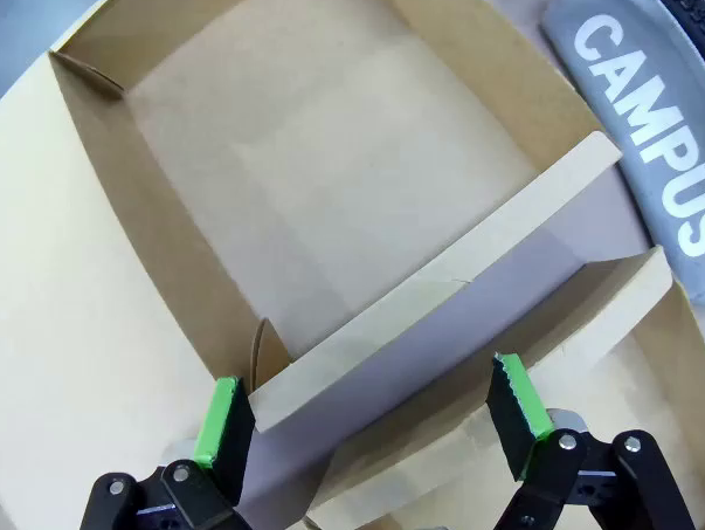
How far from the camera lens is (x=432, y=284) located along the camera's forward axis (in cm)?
14.6

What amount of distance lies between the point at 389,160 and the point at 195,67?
154 mm

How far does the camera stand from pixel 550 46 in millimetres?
239

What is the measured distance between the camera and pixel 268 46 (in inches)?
10.17

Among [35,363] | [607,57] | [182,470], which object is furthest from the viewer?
[607,57]

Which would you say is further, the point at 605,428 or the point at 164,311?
the point at 605,428

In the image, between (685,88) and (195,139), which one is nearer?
(685,88)

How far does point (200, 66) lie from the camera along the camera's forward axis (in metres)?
0.262

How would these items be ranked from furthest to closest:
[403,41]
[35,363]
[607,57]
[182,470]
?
[403,41] > [607,57] > [35,363] > [182,470]

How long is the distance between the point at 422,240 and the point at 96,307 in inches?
6.87

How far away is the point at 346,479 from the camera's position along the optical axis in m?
0.165

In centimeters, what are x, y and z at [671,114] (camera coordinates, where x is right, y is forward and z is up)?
(18.3, 18.3, 8.6)

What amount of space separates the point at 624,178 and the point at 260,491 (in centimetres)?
30.7

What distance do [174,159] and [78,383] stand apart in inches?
6.25

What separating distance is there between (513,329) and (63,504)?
255mm

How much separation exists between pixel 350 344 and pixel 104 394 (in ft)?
0.371

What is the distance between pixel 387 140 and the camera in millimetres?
247

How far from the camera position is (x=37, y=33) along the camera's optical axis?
0.958ft

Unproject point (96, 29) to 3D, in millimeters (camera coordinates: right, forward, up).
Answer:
(-154, 195, 143)

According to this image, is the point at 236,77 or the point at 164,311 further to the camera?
the point at 236,77

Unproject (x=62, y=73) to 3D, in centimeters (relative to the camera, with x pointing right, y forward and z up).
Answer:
(-17.2, 19.2, 11.5)

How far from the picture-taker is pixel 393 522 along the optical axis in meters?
0.229

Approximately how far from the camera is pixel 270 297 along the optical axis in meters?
0.247
